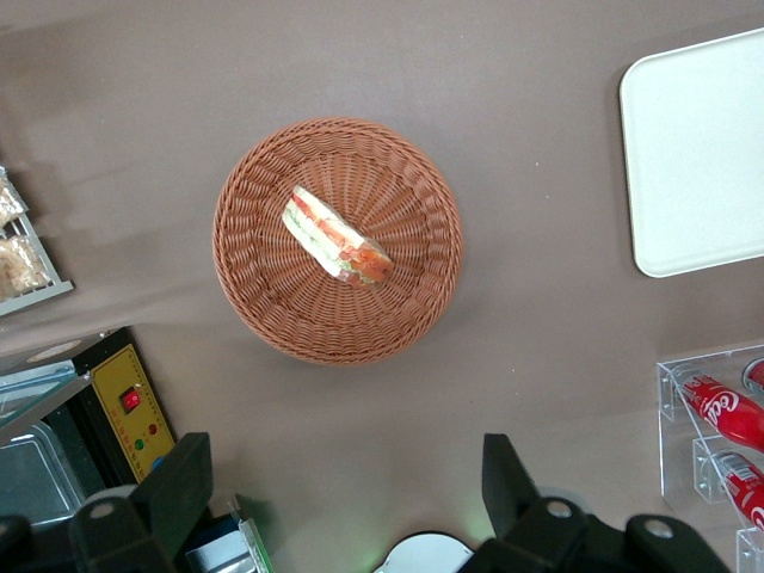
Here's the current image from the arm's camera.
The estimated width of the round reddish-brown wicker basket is 11.5in.
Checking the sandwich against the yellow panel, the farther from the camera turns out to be the yellow panel.
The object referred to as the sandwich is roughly 5.8in long.
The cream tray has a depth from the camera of 21.8in.
